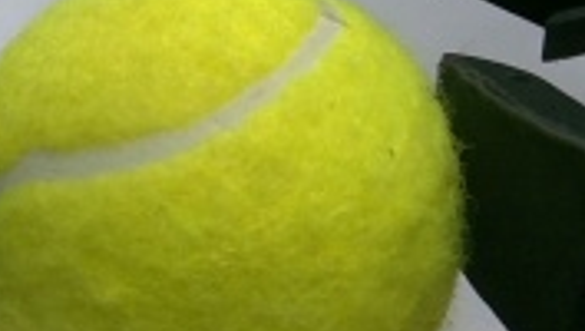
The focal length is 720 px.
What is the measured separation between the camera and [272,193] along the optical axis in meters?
0.073

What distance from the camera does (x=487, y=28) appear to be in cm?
53.1

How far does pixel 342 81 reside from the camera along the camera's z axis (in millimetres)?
81

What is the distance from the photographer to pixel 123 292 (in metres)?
0.072

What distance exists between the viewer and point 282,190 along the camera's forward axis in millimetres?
74

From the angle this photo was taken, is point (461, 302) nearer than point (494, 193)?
No

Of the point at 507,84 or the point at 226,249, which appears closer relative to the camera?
the point at 226,249

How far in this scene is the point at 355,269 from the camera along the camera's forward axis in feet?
0.256

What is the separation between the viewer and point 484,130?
0.328ft

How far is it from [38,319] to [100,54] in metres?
0.030

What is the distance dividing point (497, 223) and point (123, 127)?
51 mm

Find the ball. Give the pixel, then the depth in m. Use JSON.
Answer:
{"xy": [203, 216], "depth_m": 0.072}

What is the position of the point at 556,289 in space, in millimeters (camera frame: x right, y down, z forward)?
(29, 14, 88)

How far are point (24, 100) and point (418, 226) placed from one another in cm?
4.7

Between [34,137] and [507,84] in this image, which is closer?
[34,137]

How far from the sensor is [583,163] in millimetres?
84

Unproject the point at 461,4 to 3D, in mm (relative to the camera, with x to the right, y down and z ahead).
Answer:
(116, -115, 545)

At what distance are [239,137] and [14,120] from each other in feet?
0.089
